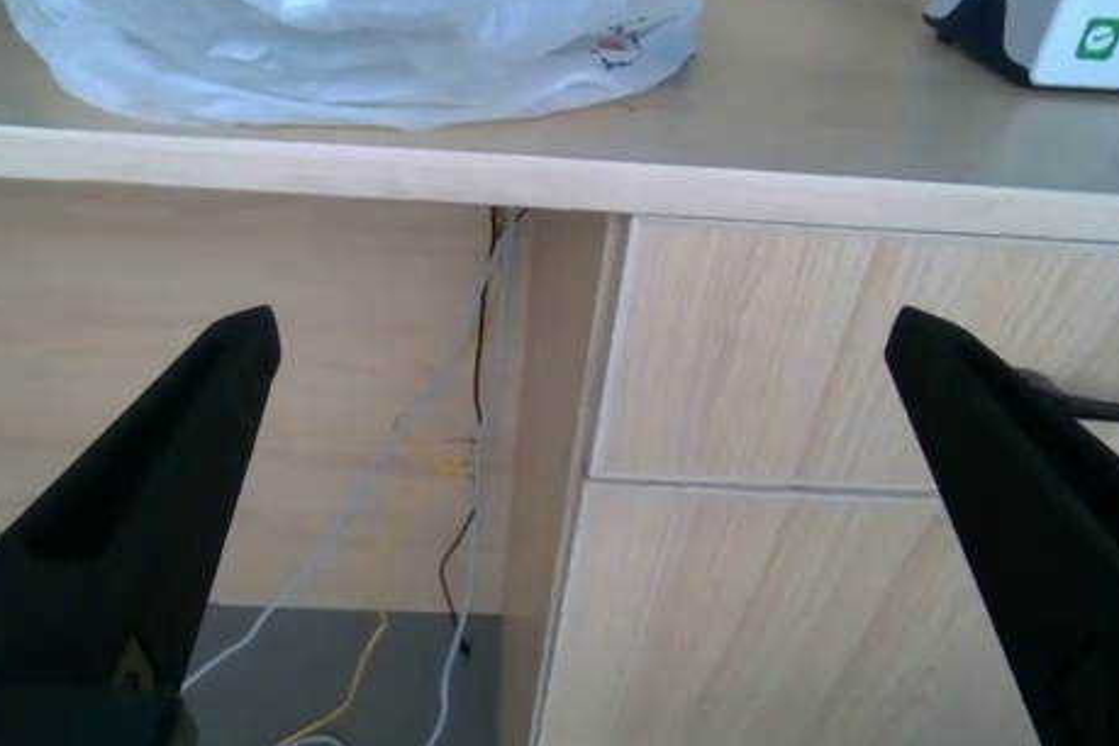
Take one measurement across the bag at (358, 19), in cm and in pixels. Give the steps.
True size ≈ 25.7 cm
Endpoints: (13, 19), (696, 19)
Apparent size = 696 - 13 = 683 px
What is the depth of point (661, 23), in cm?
30.6
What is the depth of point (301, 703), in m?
1.118
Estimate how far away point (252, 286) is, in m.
0.870
